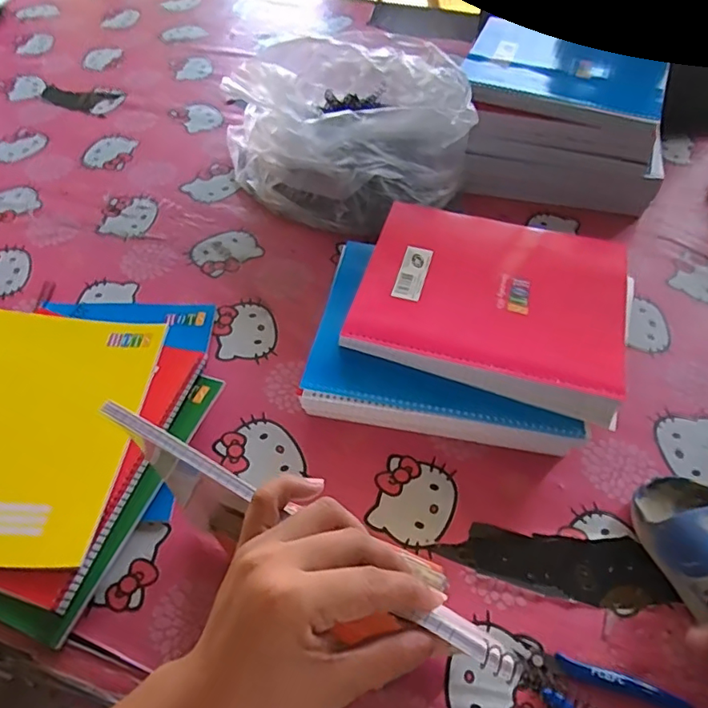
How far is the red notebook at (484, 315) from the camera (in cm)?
53.9
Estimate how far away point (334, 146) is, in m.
0.63
